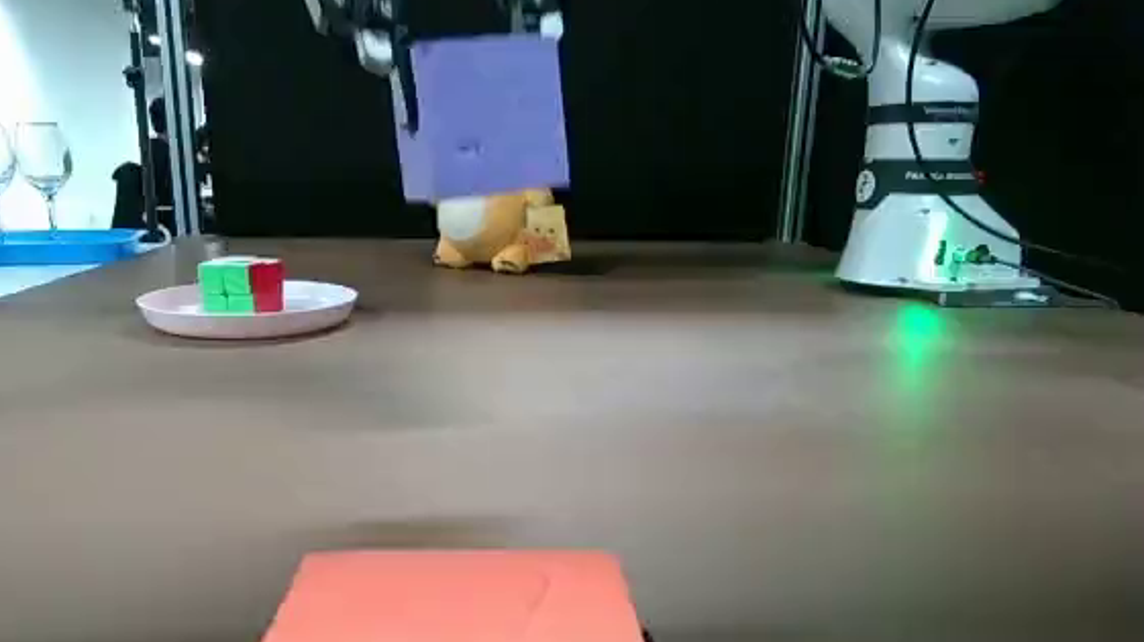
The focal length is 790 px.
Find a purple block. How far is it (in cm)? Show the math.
Position in the image: (488, 113)
Opposite edges: (471, 36), (486, 195)
Size in pixels = √((486 − 471)² + (195 − 36)²) = 160 px
True size ≈ 7.7 cm
Depth = focal length × true size ÷ size in pixels = 790 × 7.7 ÷ 160 = 38.0 cm
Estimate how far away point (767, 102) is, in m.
1.494
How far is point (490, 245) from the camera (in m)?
1.031
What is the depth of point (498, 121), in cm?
37.5
